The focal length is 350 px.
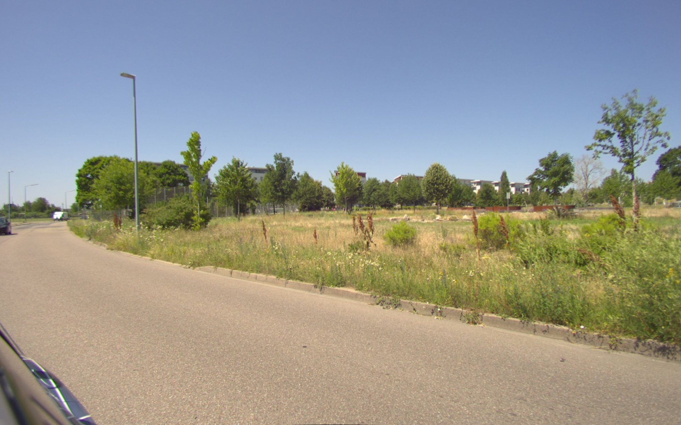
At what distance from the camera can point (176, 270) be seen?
33.3 ft

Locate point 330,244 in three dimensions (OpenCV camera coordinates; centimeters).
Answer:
(-15, 103, 1142)

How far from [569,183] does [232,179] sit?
28062 mm

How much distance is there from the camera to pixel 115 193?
43580mm

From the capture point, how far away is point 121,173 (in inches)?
1783

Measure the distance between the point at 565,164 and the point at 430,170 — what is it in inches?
959

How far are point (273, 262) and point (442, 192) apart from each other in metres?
46.3

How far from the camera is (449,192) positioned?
52.9m

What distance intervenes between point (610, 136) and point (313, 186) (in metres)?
64.2

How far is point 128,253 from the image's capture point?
14.4 meters

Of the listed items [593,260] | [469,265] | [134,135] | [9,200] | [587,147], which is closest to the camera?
[593,260]

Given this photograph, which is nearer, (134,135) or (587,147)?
(587,147)

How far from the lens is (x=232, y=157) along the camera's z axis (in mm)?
27620

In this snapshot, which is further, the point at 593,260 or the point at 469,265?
the point at 469,265

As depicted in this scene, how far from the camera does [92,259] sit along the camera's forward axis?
517 inches

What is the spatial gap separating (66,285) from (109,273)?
1.53m

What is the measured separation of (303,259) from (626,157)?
572 inches

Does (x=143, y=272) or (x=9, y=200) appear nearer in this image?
(x=143, y=272)

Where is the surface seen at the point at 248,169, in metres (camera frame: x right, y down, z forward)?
(-6.60, -3.07, 26.92)

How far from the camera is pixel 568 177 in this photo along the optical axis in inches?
1113

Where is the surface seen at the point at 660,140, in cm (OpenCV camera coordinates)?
(1281, -270, 1392)

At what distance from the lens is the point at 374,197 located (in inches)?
2876

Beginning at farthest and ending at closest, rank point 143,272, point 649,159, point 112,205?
1. point 112,205
2. point 649,159
3. point 143,272
